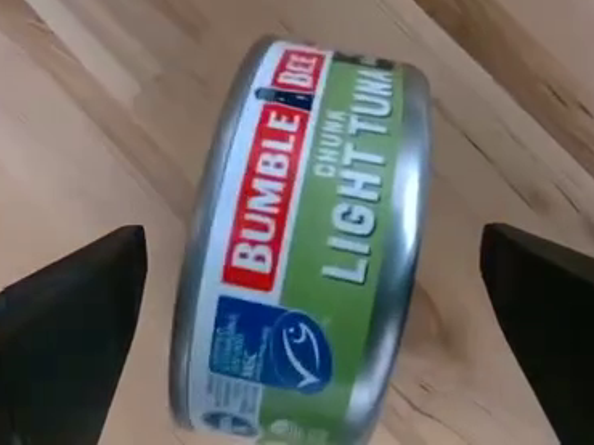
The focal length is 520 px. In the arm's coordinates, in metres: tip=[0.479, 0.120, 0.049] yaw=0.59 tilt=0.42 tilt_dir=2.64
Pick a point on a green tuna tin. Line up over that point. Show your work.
Green tuna tin: at (302, 253)
Going straight down, the gripper lands at: (322, 246)
Error right in the picture ≈ 0.001 m
Error up in the picture ≈ 0.003 m
Picture right, in the arm's axes = (cos(yaw), sin(yaw)) = (cos(0.59), sin(0.59)) = (0.831, 0.556)
Picture up, in the arm's axes = (-sin(yaw), cos(yaw)) = (-0.556, 0.831)
Move = error right × picture right + error up × picture up = 0.001 × (0.831, 0.556) + 0.003 × (-0.556, 0.831) = (-0.001, 0.003) m
Target = tip + move = (0.479, 0.120) + (-0.001, 0.003) = (0.478, 0.123) m
Distance to move = √((-0.001)² + 0.003²) = 0.003 m
Lined up before the move (within 0.02 m)? 0.003 < 0.02, so yes
